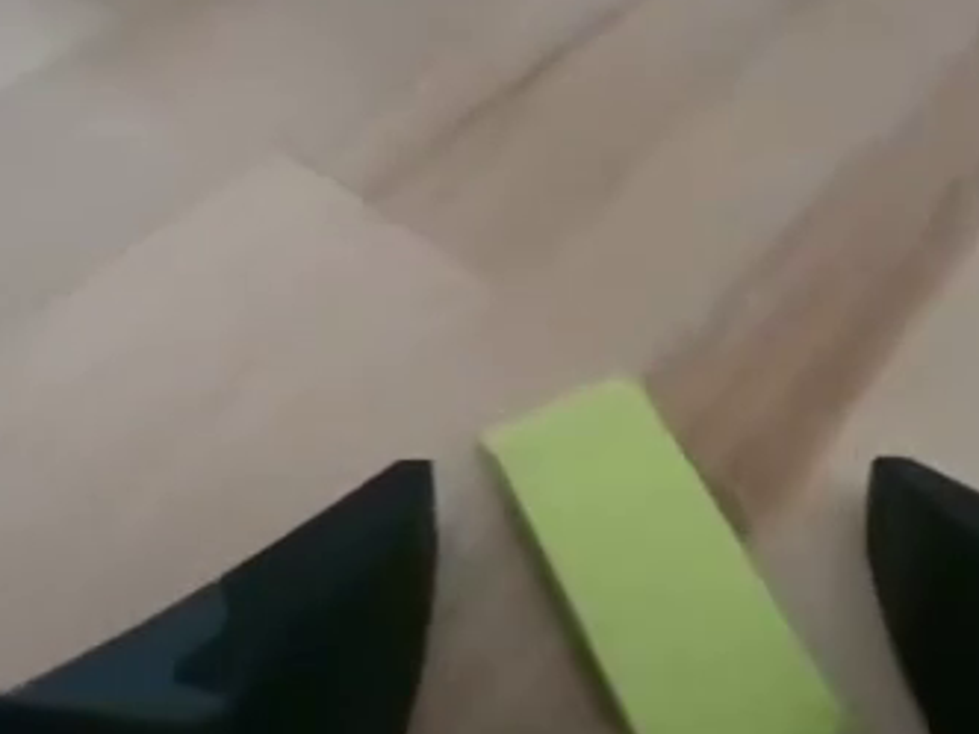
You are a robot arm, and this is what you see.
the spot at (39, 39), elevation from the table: 0.0 cm
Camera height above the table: 9.7 cm
